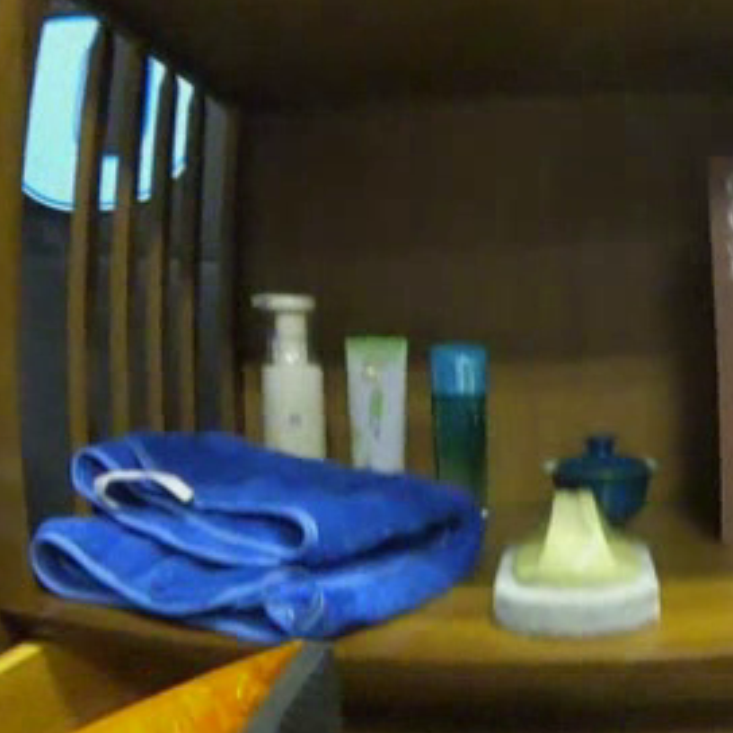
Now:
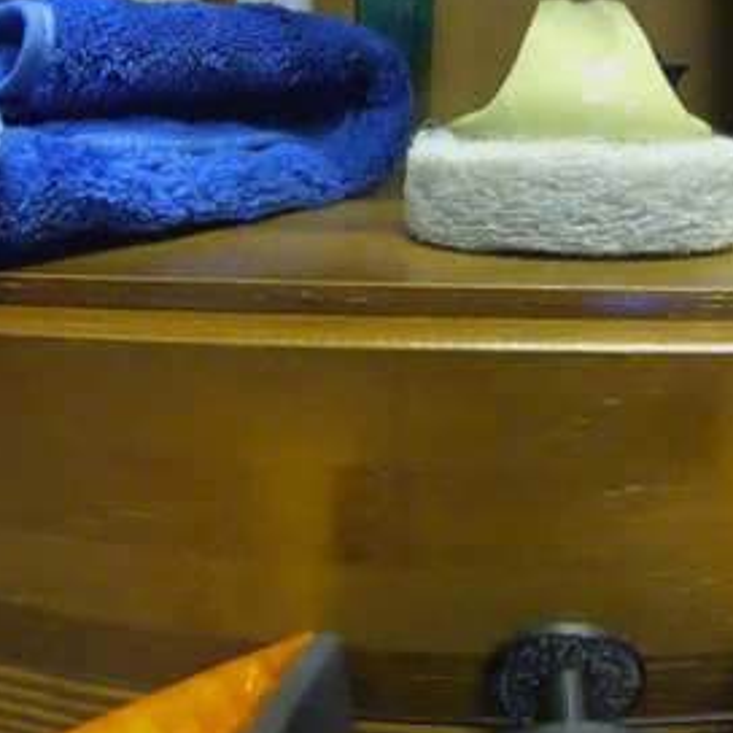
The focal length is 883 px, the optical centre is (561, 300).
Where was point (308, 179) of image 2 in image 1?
[434, 584]
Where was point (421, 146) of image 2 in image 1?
[500, 585]
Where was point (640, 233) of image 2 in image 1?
[605, 627]
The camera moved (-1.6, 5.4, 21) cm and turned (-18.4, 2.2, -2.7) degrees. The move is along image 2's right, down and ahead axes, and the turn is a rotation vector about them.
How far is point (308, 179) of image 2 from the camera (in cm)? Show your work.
In image 1: (434, 584)
Lens distortion: too large to triangulate
Depth: about 22.6 cm
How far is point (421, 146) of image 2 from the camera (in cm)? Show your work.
In image 1: (500, 585)
Lens distortion: too large to triangulate
Depth: about 17.3 cm
